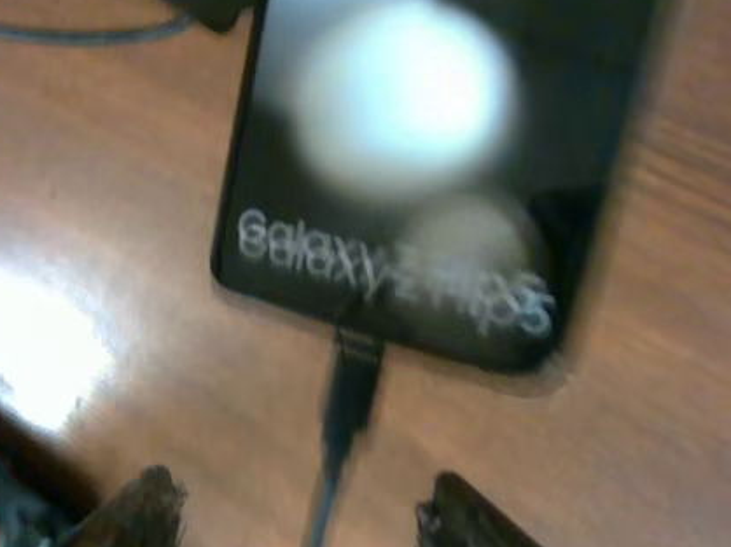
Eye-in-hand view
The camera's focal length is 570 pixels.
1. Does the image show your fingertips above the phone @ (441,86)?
no
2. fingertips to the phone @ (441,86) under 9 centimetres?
yes
